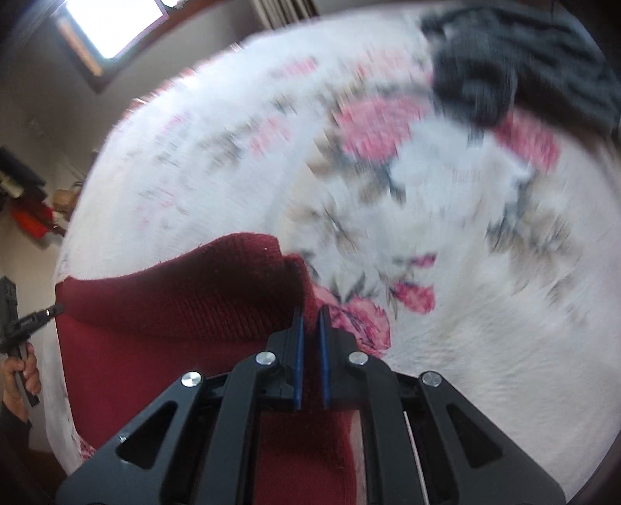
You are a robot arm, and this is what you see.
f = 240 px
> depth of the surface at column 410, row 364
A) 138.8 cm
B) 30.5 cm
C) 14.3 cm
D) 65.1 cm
C
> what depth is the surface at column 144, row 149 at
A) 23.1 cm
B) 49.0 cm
B
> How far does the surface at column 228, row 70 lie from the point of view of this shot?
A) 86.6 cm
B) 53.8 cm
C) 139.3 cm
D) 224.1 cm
B
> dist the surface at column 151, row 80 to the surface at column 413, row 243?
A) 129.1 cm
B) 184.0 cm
B
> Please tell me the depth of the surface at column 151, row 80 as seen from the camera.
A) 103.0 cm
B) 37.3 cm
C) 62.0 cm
A
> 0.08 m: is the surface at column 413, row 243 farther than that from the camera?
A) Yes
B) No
A
